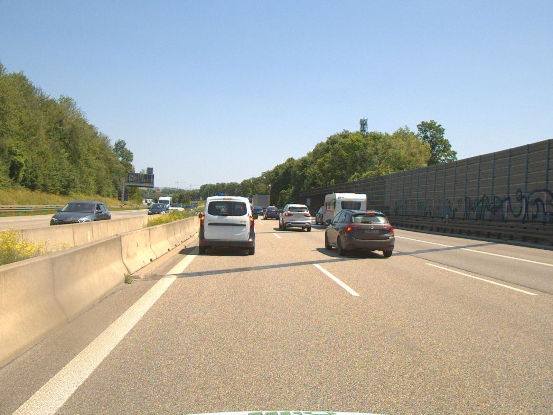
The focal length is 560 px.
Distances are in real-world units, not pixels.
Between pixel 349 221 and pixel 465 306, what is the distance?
9230mm

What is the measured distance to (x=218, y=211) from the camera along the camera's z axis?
54.5 ft

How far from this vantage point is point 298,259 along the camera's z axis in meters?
16.4

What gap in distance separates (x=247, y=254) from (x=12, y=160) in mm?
64975

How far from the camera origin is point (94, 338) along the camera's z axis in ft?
20.7

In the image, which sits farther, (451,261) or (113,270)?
(451,261)

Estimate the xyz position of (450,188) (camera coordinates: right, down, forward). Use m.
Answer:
(12.75, -1.32, 41.24)

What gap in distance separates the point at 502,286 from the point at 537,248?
14.0 metres

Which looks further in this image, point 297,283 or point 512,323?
point 297,283

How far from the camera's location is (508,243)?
26705 mm

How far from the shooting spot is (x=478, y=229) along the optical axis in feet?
107

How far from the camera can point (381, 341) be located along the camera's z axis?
255 inches

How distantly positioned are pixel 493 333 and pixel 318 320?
2223 millimetres

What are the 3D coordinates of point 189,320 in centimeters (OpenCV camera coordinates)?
(-116, 143, 740)

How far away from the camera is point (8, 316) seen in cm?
550

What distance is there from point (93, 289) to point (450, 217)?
35.9 meters

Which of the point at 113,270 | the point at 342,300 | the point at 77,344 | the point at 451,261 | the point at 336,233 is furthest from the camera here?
the point at 336,233

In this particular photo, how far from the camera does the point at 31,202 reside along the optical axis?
2650 inches

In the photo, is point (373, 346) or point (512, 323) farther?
point (512, 323)

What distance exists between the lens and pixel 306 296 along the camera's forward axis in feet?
31.2

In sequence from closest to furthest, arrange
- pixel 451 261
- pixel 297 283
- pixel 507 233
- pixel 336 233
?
1. pixel 297 283
2. pixel 451 261
3. pixel 336 233
4. pixel 507 233

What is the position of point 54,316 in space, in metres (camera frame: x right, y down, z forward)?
(-2.61, 1.22, 6.50)

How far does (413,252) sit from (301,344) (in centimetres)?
1467
